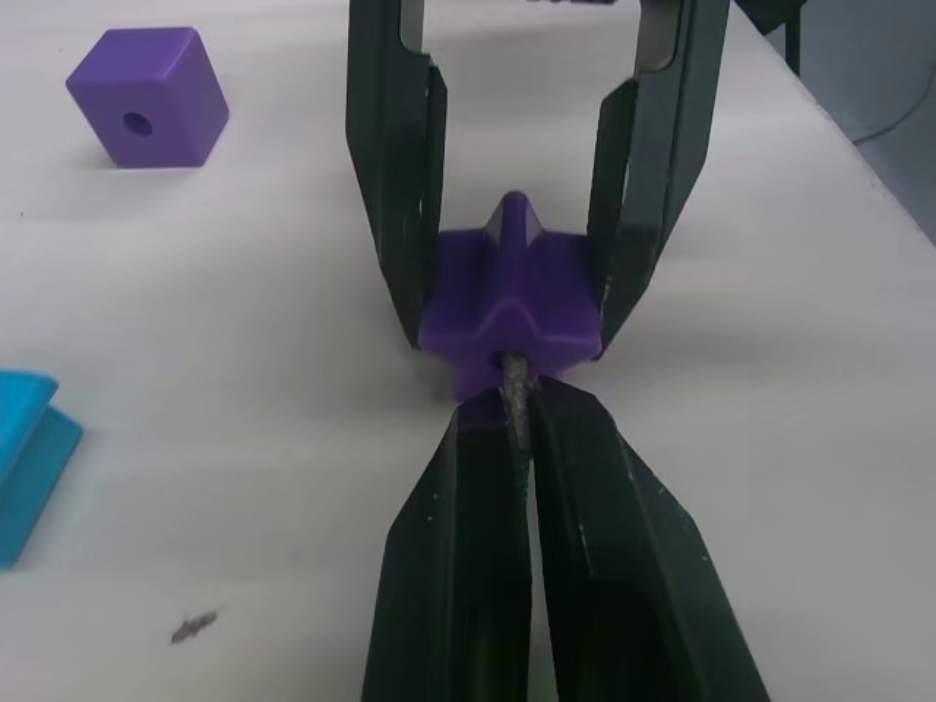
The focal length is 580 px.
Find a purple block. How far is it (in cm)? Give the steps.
Location: (144, 88)
Endpoints: (75, 99), (223, 95)
Span in pixels = sqrt((223 - 75)**2 + (99 - 95)**2) = 148 px
True span ~ 3.9 cm
Distance = focal length * true span / span in pixels = 580 * 3.9 / 148 = 15.3 cm
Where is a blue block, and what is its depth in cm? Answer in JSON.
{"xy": [40, 438], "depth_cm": 9.8}
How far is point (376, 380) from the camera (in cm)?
11.5
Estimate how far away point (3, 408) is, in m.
0.09
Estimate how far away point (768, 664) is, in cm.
8.4
